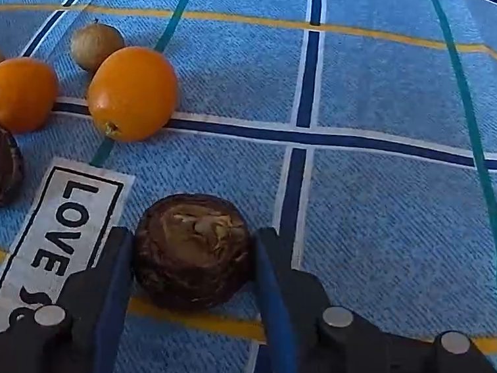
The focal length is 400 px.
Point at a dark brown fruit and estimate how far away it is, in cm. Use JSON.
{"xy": [193, 256], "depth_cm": 10.8}
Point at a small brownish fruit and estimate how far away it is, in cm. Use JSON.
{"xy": [94, 42], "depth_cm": 18.5}
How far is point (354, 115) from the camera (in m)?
0.16
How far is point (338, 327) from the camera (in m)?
0.07
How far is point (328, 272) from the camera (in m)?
0.12
